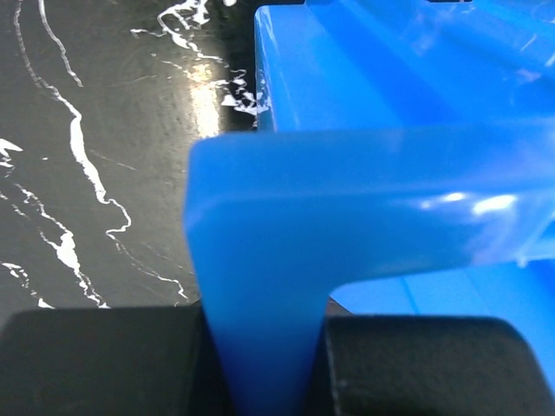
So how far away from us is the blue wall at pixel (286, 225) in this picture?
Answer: 5 cm
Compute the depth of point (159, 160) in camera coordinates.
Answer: 18 cm
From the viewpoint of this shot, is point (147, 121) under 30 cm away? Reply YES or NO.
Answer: YES
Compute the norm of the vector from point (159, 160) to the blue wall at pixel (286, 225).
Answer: 15 cm
